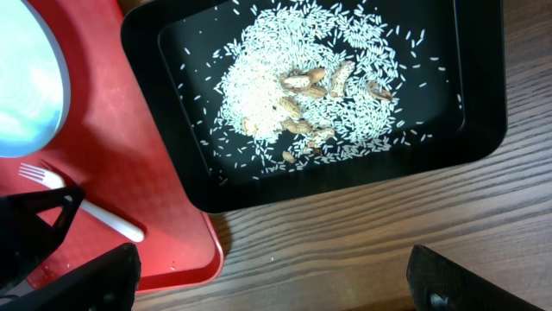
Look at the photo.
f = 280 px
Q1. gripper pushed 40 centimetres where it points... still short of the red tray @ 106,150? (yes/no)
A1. No.

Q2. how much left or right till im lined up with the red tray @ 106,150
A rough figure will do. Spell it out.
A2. Left by eighteen centimetres.

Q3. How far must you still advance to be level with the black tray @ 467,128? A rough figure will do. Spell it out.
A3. Sixteen centimetres.

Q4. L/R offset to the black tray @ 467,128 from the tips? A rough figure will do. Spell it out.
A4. Right by seventeen centimetres.

